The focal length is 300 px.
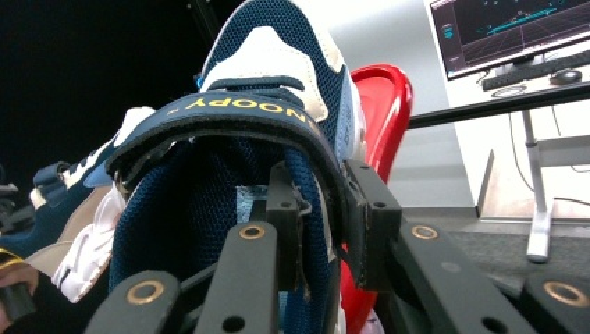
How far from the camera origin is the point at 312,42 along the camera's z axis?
138 mm

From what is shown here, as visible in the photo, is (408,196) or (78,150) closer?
(78,150)

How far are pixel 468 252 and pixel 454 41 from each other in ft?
3.30

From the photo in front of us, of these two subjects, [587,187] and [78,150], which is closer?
[78,150]

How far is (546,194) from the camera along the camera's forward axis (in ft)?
4.89

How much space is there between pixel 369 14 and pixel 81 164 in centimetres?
150.3

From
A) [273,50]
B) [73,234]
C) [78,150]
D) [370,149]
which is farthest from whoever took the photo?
[78,150]

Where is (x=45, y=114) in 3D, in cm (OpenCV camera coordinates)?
(-82.2, -17.1, 99.0)

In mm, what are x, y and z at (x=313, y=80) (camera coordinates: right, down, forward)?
(8, -38, 132)

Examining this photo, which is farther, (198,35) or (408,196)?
(408,196)

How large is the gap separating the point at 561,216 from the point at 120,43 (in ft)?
6.93

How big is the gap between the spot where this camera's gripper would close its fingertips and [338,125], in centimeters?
3.0

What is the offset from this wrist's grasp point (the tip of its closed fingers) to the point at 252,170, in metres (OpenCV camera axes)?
(-0.026, -0.005, 0.010)

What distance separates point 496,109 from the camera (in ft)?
2.91

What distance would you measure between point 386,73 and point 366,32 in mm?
1382

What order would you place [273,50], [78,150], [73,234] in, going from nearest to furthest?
[273,50]
[73,234]
[78,150]

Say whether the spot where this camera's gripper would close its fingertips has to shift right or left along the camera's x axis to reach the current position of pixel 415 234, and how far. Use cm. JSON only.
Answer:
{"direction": "right", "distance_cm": 2.0}

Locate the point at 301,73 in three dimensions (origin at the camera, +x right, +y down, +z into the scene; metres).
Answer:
(0.003, -0.040, 0.130)

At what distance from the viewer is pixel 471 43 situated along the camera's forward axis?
133.6 cm

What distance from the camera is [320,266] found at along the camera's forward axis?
0.292 feet

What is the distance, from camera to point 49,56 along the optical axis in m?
1.00

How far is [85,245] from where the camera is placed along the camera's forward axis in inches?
12.31

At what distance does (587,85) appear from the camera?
0.75 m

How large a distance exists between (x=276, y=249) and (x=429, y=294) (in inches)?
1.20

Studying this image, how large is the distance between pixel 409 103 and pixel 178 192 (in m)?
0.23

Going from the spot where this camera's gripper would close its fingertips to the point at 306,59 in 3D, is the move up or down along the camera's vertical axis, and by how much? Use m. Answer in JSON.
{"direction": "up", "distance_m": 0.055}

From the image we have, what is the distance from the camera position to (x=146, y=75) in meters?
1.23
